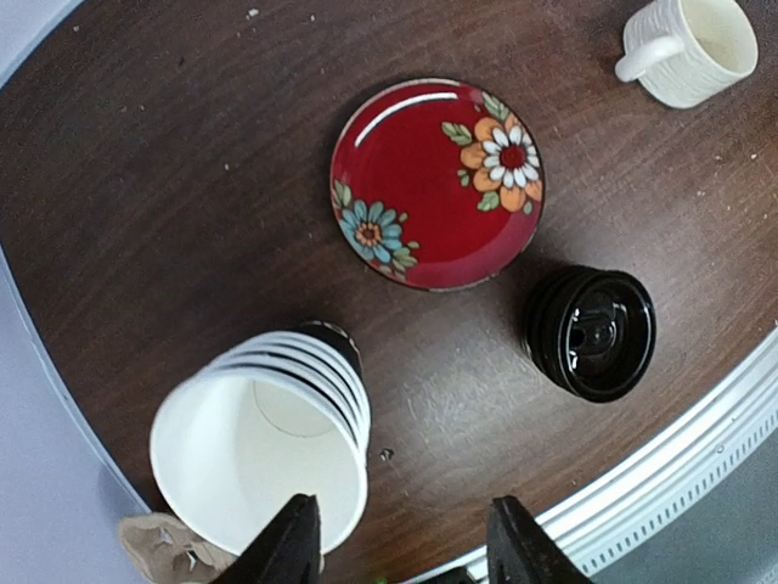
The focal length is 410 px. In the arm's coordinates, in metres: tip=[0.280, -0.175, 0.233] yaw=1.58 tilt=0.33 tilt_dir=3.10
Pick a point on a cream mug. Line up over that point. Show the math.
Cream mug: at (687, 48)
Going straight down, the gripper lands at: (399, 345)
Gap right in the picture ≈ 0.216 m
Gap up in the picture ≈ 0.234 m
Picture right, in the arm's axes = (cos(yaw), sin(yaw)) = (cos(1.58), sin(1.58)) = (-0.009, 1.000)
Picture up, in the arm's axes = (-sin(yaw), cos(yaw)) = (-1.000, -0.009)
Move = gap right × picture right + gap up × picture up = 0.216 × (-0.009, 1.000) + 0.234 × (-1.000, -0.009) = (-0.236, 0.214) m
Target = tip + move = (0.280, -0.175) + (-0.236, 0.214) = (0.044, 0.039) m
Length of the move = √((-0.236)² + 0.214²) = 0.319 m
Lined up already (within 0.02 m)? 0.319 ≥ 0.02, so no
